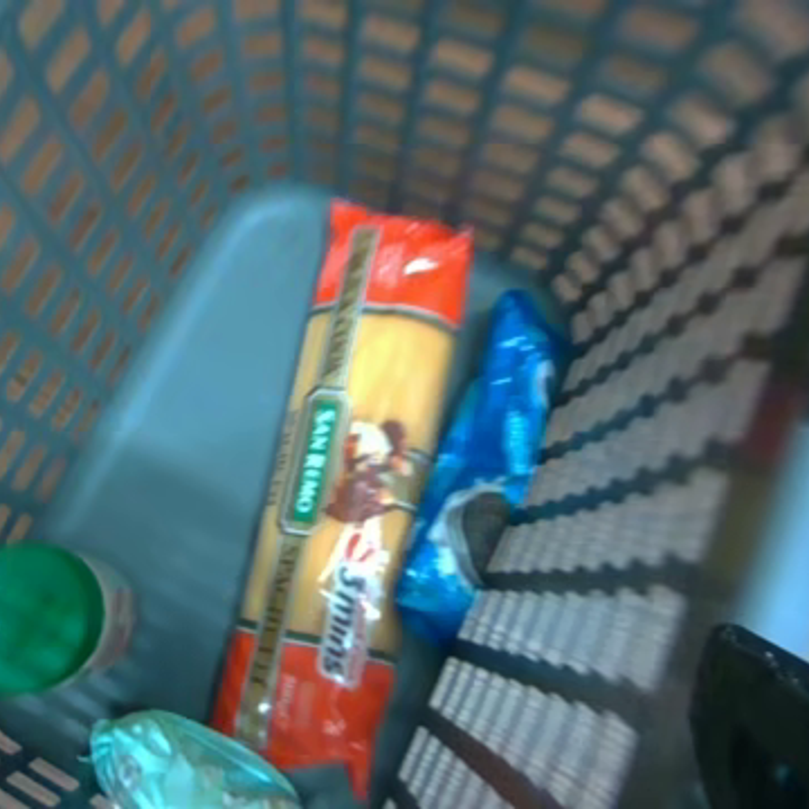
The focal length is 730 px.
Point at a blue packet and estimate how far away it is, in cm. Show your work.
Pixel: (497, 428)
Edges: (420, 639), (543, 311)
Apparent size = √((543 − 420)² + (639 − 311)²) = 350 px
Physical size ≈ 18.8 cm
Distance from the camera = focal length × physical size / apparent size = 730 × 18.8 / 350 = 39.2 cm
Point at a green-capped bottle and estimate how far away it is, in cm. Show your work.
Pixel: (25, 619)
Edges: (30, 543), (48, 690)
Apparent size = √((48 − 30)² + (690 − 543)²) = 148 px
Physical size ≈ 6.4 cm
Distance from the camera = focal length × physical size / apparent size = 730 × 6.4 / 148 = 31.6 cm
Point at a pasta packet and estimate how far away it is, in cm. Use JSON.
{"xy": [340, 495], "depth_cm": 37.7}
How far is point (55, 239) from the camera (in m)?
0.32
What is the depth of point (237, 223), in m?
0.46
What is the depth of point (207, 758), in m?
0.33
